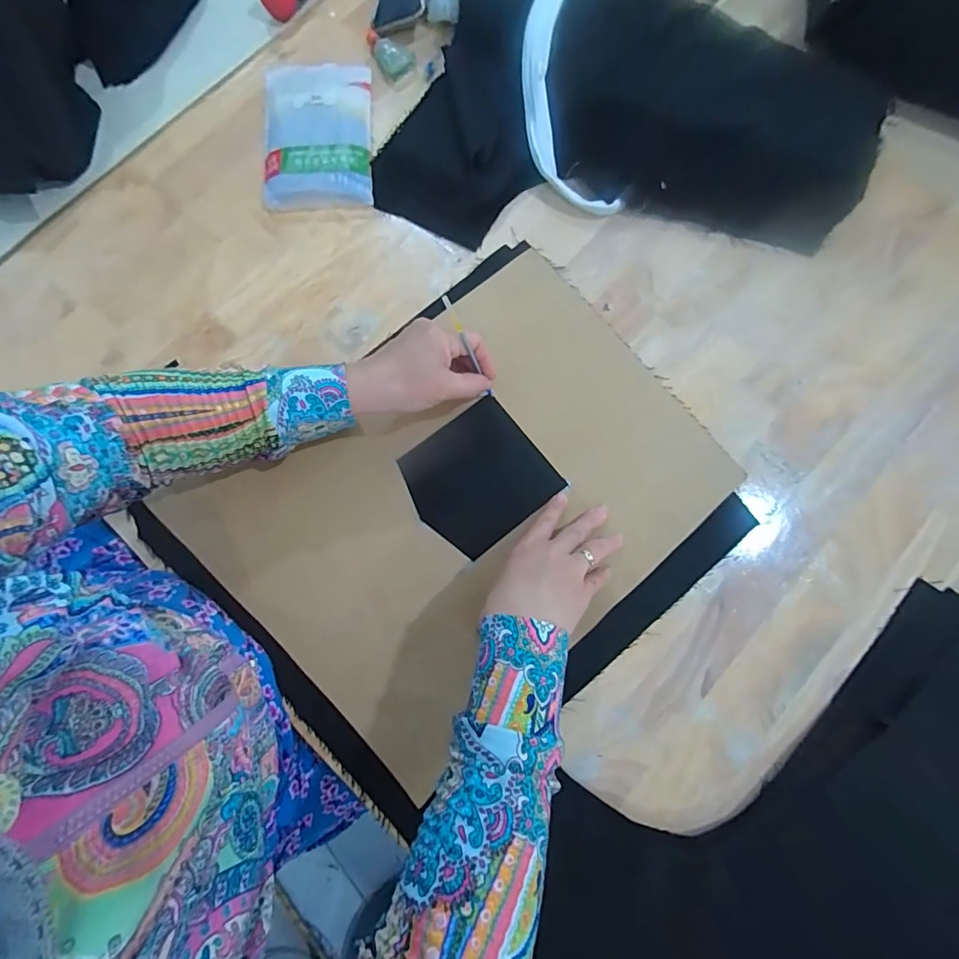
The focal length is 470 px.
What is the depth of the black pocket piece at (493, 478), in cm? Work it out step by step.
Opposite edges: (422, 521), (527, 436)
True size ≈ 12.5 cm
Apparent size = √((527 - 422)² + (521 - 436)²) = 135 px
Distance = focal length × true size / apparent size = 470 × 12.5 / 135 = 43.5 cm
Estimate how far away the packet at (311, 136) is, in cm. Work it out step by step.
Opposite edges: (320, 64), (320, 207)
True size ≈ 15.4 cm
Apparent size = 207 - 64 = 143 px
Distance = focal length × true size / apparent size = 470 × 15.4 / 143 = 50.6 cm
